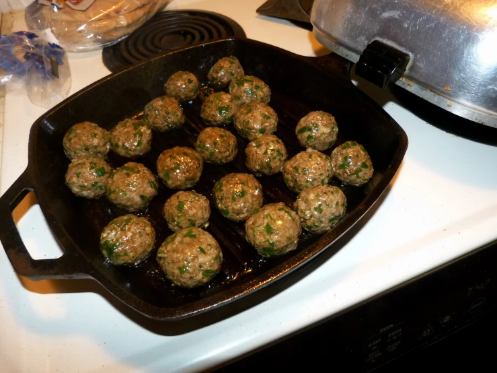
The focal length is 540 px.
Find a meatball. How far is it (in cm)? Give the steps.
Pixel: (190, 257)
Edge pixels: (157, 258), (222, 256)
Apparent size = √((222 − 157)² + (258 − 256)²) = 65 px
Actual size ≈ 5.2 cm
Distance = focal length × actual size ÷ apparent size = 540 × 5.2 ÷ 65 = 43.2 cm
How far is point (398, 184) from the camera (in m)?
0.488
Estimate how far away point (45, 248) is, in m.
0.470
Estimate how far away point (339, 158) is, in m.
0.492
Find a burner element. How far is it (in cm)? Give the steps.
Pixel: (169, 36)
Edge pixels: (102, 55), (233, 20)
Apparent size = √((233 − 102)² + (55 − 20)²) = 136 px
Actual size ≈ 16.3 cm
Distance = focal length × actual size ÷ apparent size = 540 × 16.3 ÷ 136 = 64.7 cm
